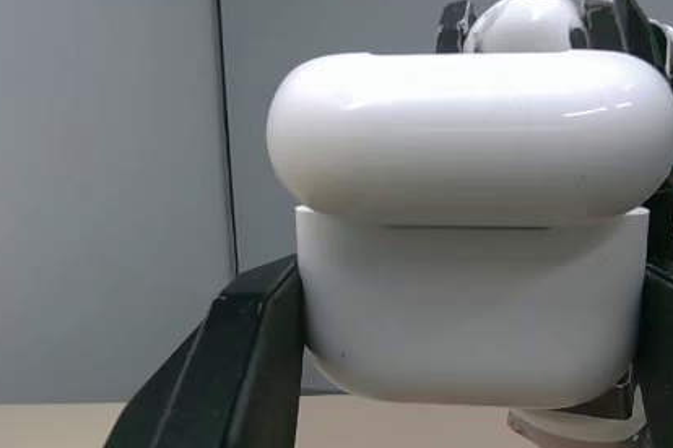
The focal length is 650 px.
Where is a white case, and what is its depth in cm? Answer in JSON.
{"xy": [472, 257], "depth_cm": 8.6}
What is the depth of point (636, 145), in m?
0.072
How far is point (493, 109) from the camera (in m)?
0.072
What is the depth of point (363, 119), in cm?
7.3
